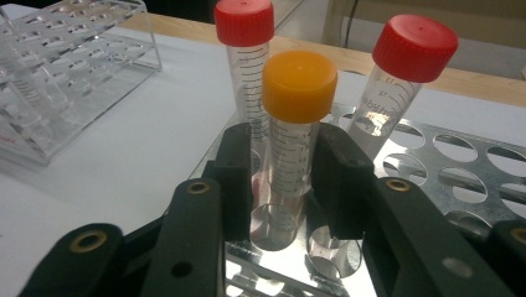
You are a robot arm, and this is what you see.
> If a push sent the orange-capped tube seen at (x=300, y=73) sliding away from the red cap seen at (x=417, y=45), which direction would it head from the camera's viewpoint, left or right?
left
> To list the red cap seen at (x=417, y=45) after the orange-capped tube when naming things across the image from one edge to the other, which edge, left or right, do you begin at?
left
